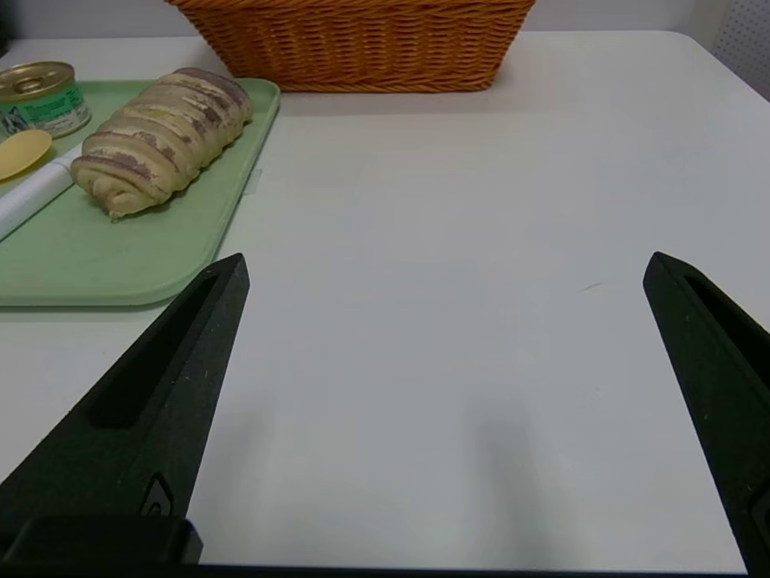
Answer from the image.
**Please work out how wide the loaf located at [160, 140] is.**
66 mm

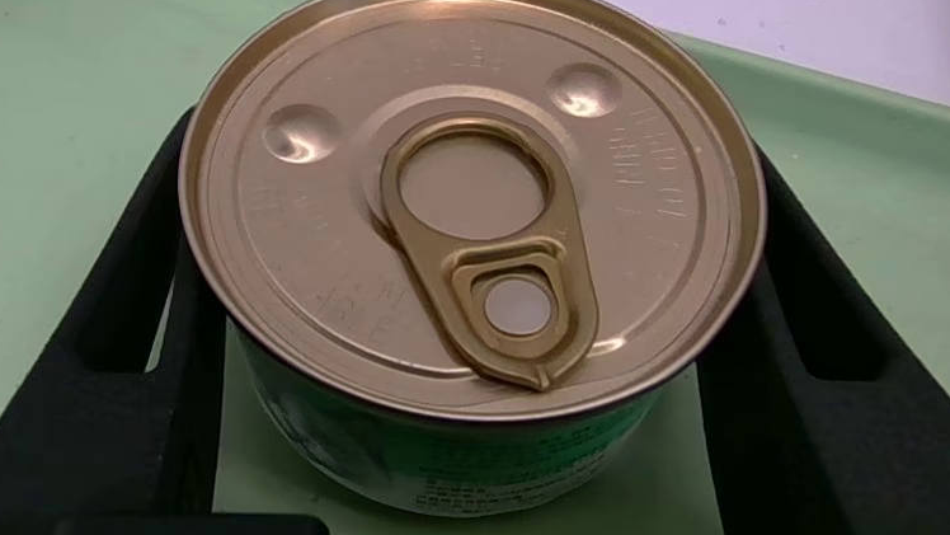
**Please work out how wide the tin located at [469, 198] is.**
66 mm

